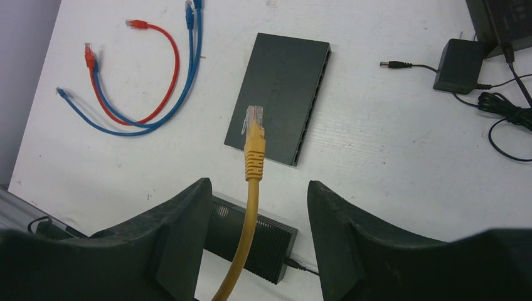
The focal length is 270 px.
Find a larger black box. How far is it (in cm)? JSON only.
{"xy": [285, 71], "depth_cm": 34.9}
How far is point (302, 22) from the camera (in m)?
0.374
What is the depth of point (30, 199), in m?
0.542
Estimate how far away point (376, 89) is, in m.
0.331
